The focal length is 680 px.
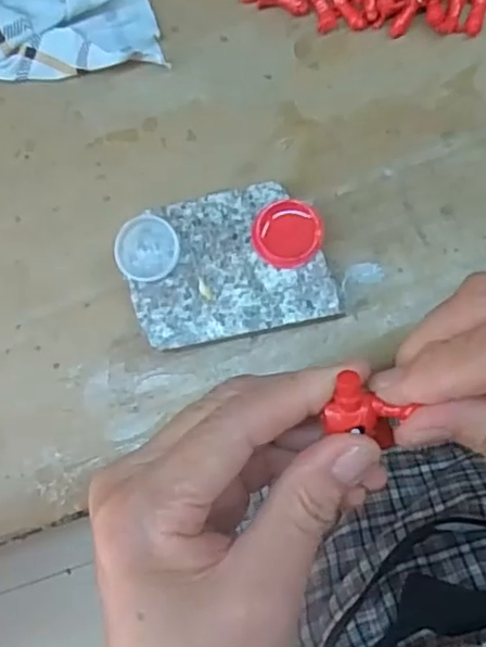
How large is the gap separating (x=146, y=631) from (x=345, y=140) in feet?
0.689

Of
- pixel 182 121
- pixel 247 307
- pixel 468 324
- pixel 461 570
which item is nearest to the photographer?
pixel 468 324

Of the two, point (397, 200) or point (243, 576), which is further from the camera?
point (397, 200)

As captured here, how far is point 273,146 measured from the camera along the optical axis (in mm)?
299

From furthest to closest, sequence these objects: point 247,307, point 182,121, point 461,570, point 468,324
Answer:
point 461,570 > point 182,121 > point 247,307 > point 468,324

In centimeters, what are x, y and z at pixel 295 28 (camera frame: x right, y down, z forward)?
(2.4, -13.3, 30.2)

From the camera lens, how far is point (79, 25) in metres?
0.312

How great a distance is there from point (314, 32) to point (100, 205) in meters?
0.124

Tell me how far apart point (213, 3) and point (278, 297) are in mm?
144

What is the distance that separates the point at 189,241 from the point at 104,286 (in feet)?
0.159

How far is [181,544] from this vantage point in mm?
182

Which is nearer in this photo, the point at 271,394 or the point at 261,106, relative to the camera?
the point at 271,394

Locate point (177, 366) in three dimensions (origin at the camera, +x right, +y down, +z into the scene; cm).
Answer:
(-2.9, 1.9, 29.6)

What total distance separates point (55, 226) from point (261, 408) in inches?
6.34

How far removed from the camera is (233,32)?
0.307m

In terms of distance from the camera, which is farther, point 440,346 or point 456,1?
point 456,1

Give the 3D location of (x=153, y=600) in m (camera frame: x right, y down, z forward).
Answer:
(-0.024, 0.074, 0.183)

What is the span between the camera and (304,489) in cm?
19.7

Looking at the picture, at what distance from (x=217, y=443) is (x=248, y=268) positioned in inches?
4.09

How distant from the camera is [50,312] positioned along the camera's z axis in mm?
305

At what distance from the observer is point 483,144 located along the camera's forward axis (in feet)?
0.946

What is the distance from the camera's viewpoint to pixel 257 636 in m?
0.185

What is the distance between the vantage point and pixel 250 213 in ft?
0.917
